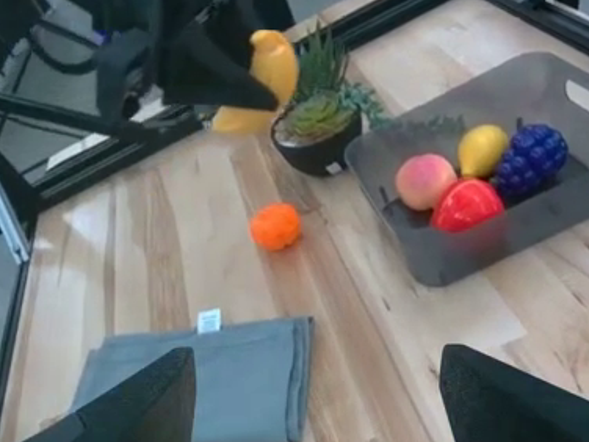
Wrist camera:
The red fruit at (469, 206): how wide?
1.4 inches

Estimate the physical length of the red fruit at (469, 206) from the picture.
2.1 inches

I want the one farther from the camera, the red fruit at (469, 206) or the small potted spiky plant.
the small potted spiky plant

